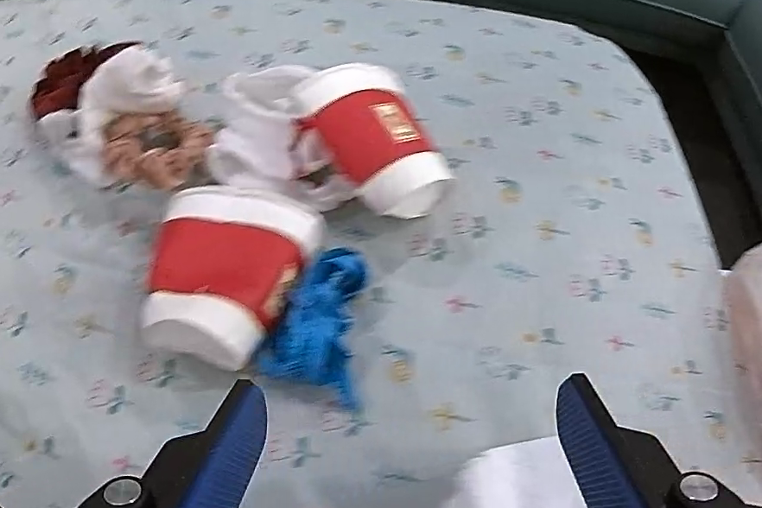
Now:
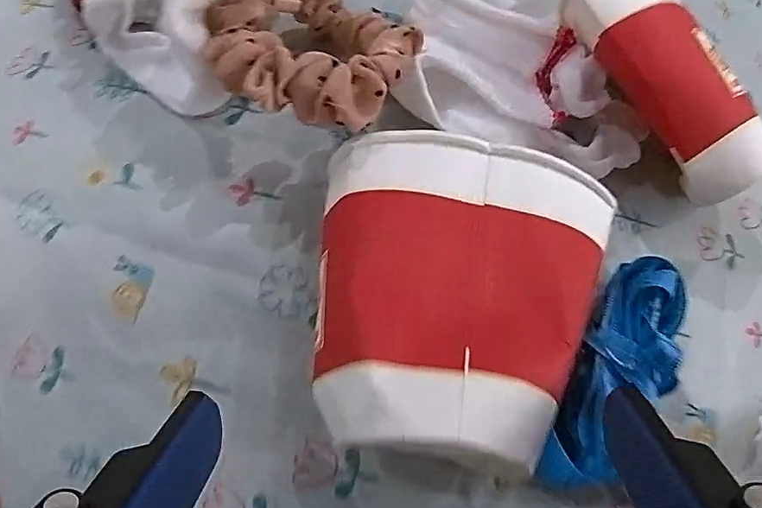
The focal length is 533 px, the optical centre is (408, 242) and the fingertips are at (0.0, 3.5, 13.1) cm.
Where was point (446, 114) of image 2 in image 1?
[232, 177]
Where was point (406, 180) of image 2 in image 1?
[188, 211]
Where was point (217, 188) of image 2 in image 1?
[112, 226]
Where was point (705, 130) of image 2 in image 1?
[369, 168]
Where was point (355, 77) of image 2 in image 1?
[171, 161]
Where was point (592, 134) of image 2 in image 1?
[324, 181]
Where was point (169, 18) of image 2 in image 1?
[85, 133]
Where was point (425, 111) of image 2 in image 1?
[217, 176]
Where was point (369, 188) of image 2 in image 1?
[173, 218]
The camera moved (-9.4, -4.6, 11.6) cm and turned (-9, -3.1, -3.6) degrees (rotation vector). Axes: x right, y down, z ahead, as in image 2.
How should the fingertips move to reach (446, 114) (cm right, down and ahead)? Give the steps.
Same point in image 1: (232, 177)
Lens distortion: small
Corrected for the turn = (232, 177) rotated by (9, 3.1, 3.6) degrees = (265, 81)
Shift in x = 265 − 446 = -181 px
Pixels from centre = 265 − 408 = -143 px
Depth = (focal length × move right − pixels from centre × move ahead) / shift = (533 × (-9.4) − (-143) × 11.6) / (-181) = (-5010.2 − (-1658.8)) / (-181) = -3351.4 / (-181) = 18.5 cm
Right of the camera = (x − centre x) × depth / focal length = (446 − 408) × 18.5 / 533 = 1.3 cm
Down from the camera = (y − centre y) × depth / focal length = (114 − 242) × 18.5 / 533 = -4.4 cm
Offset = (right, down, depth) − fingertips = (1.3, -4.4, 18.5) − (0.0, 3.5, 13.1) = (1.3, -7.9, 5.4) cm
Between the fingers? no
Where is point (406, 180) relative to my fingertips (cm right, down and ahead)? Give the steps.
Same point in image 1: (188, 211)
Lens distortion: too large to triangulate
Estimated depth ≈ 13.9 cm
Right of the camera = (x − centre x) × depth / focal length = (406 − 408) × 13.9 / 533 = -0.1 cm
Down from the camera = (y − centre y) × depth / focal length = (180 − 242) × 13.9 / 533 = -1.6 cm
Offset = (right, down, depth) − fingertips = (-0.1, -1.6, 13.9) − (0.0, 3.5, 13.1) = (-0.1, -5.1, 0.8) cm
Between the fingers? no
